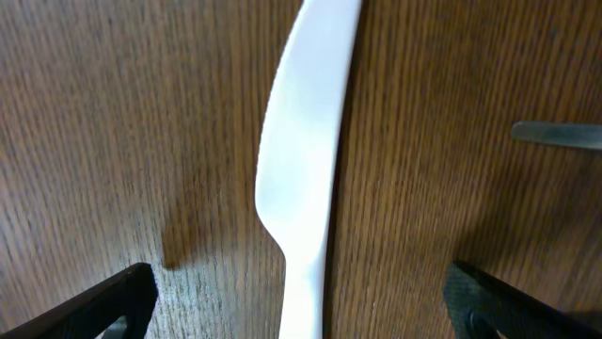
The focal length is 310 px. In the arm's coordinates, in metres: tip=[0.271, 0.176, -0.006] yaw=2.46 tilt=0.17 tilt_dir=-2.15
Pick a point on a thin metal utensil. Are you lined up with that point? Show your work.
Thin metal utensil: at (578, 136)
Going straight down, the gripper lands at: (298, 273)
Offset right in the picture ≈ 0.077 m
Offset up in the picture ≈ 0.046 m
Picture right, in the arm's axes = (cos(yaw), sin(yaw)) = (cos(2.46), sin(2.46)) = (-0.777, 0.630)
Picture up, in the arm's axes = (-sin(yaw), cos(yaw)) = (-0.630, -0.777)
Move = offset right × picture right + offset up × picture up = 0.077 × (-0.777, 0.630) + 0.046 × (-0.630, -0.777) = (-0.089, 0.013) m
Target = tip + move = (0.271, 0.176) + (-0.089, 0.013) = (0.182, 0.189) m
Distance to move = √((-0.089)² + 0.013²) = 0.090 m
Lined up (within 0.02 m)? 0.090 ≥ 0.02, so no
